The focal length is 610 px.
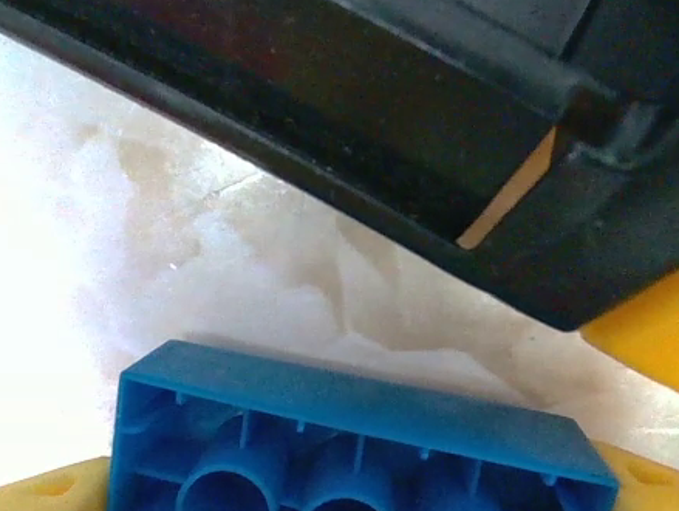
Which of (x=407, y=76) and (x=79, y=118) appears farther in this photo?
(x=79, y=118)

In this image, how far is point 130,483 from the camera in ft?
0.272

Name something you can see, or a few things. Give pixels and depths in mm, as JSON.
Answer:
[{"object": "long blue plastic brick", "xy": [344, 420], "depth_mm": 78}]

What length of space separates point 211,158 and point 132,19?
37 mm

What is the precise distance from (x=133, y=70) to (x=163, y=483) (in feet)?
0.195

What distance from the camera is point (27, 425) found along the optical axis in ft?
0.342

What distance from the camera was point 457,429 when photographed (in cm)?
8.1

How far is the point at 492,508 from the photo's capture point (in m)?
0.077

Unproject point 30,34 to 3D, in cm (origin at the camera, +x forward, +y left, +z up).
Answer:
(6.5, 3.3, 2.4)

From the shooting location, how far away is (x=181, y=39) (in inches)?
2.36

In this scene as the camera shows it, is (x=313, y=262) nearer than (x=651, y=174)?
No

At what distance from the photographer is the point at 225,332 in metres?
0.100

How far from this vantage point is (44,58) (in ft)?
0.315

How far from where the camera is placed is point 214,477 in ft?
0.278

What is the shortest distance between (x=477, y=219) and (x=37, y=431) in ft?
0.283

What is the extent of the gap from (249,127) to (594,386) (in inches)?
2.76

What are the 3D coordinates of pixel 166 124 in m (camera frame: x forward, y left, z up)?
(0.096, 0.028, 0.021)
